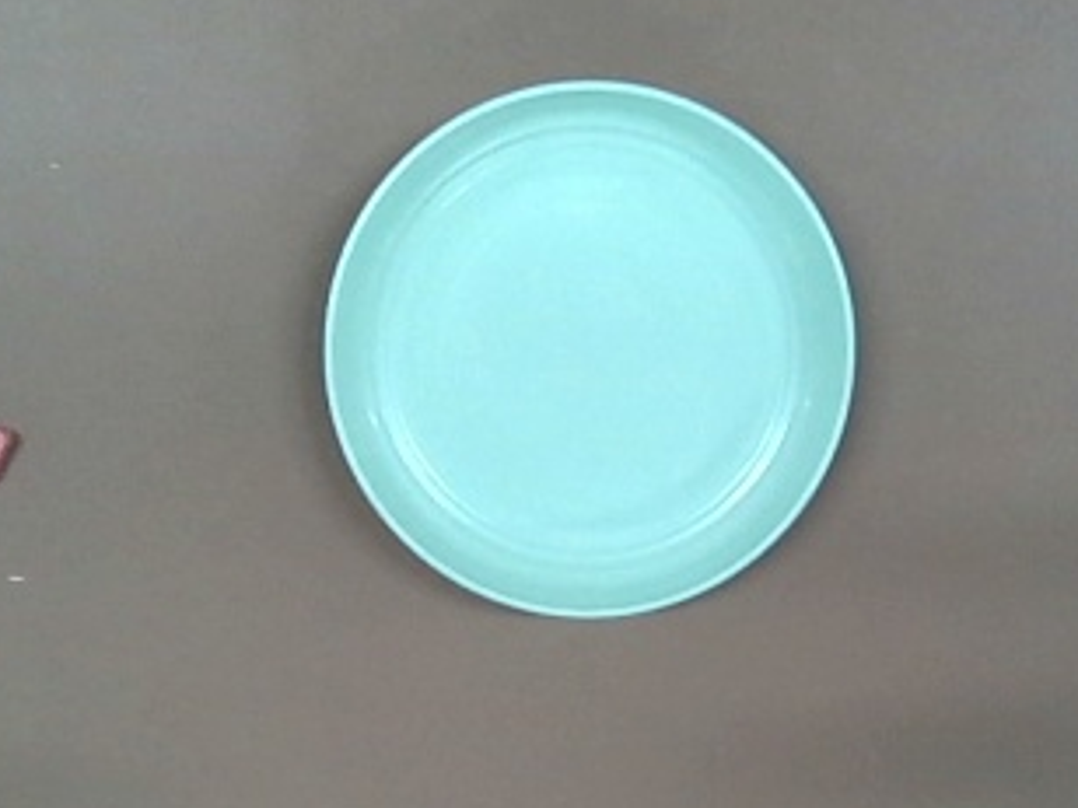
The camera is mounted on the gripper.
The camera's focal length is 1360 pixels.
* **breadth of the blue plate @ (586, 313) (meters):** 0.20
